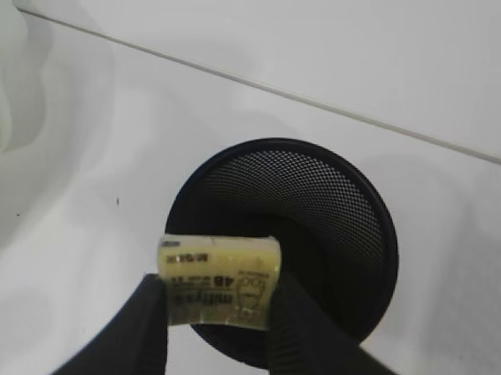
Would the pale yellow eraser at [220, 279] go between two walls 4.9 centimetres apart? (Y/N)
Y.
